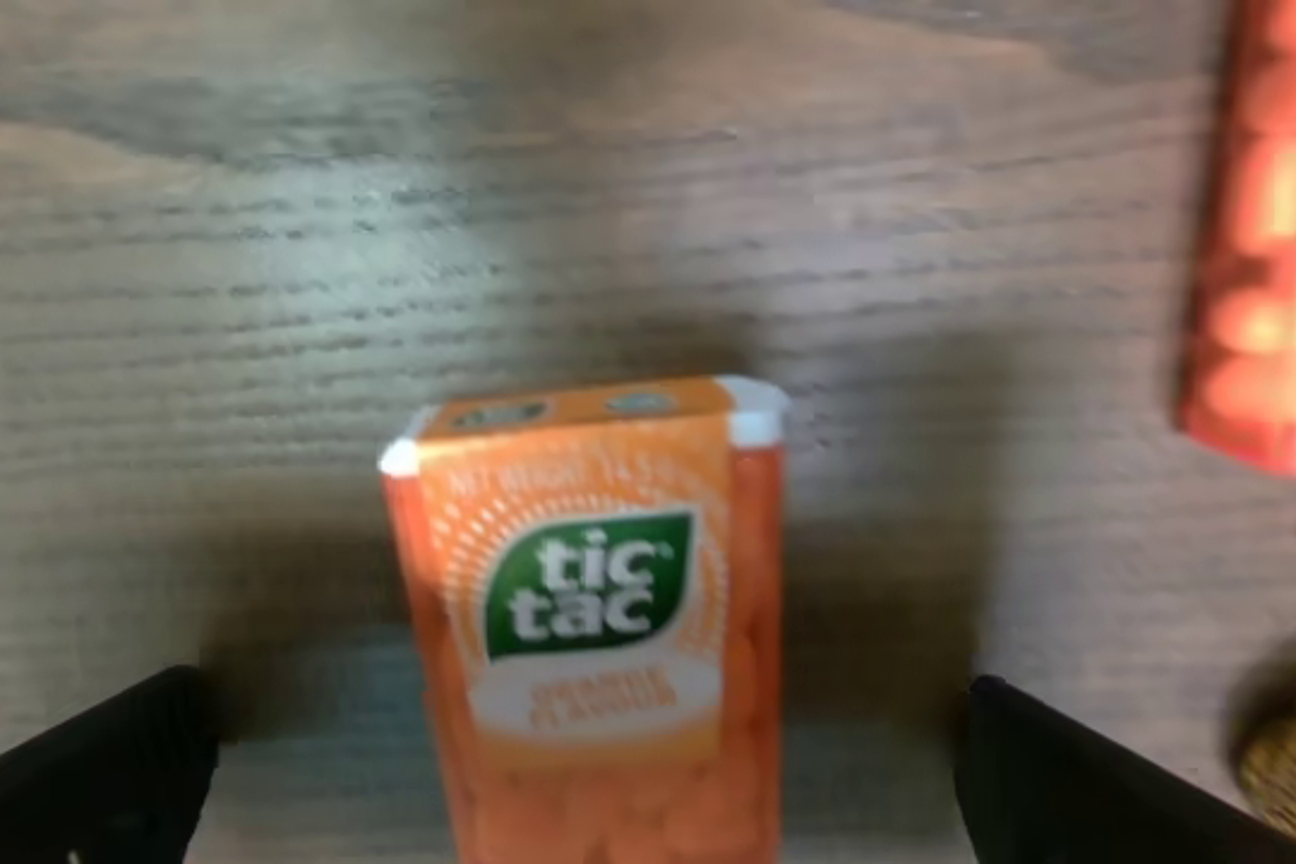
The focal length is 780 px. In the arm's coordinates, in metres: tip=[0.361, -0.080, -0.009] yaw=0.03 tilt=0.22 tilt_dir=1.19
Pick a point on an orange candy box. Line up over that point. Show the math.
Orange candy box: at (596, 627)
Going straight down, the gripper lands at: (568, 721)
Error right in the picture ≈ 0.003 m
Error up in the picture ≈ 0.020 m
Picture right, in the arm's axes = (cos(yaw), sin(yaw)) = (cos(0.03), sin(0.03)) = (1.000, 0.030)
Picture up, in the arm's axes = (-sin(yaw), cos(yaw)) = (-0.030, 1.000)
Move = error right × picture right + error up × picture up = 0.003 × (1.000, 0.030) + 0.020 × (-0.030, 1.000) = (0.002, 0.020) m
Goal = tip + move = (0.361, -0.080) + (0.002, 0.020) = (0.363, -0.060) m
Distance to move = √(0.002² + 0.020²) = 0.02010 m
Already lined up (within 0.02 m)? 0.02010 ≥ 0.02, so no
